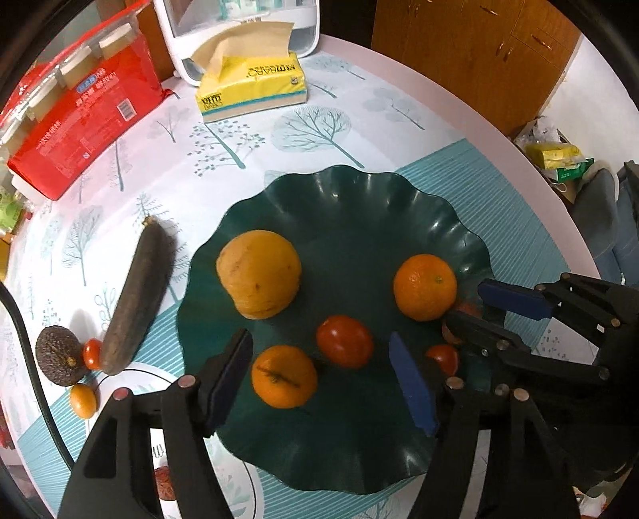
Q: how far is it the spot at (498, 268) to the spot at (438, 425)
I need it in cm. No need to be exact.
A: 19cm
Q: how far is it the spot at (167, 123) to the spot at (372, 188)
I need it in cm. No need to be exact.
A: 31cm
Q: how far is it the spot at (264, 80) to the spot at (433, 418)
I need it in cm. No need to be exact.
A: 32cm
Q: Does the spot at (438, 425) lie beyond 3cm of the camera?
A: yes
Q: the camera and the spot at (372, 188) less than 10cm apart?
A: no
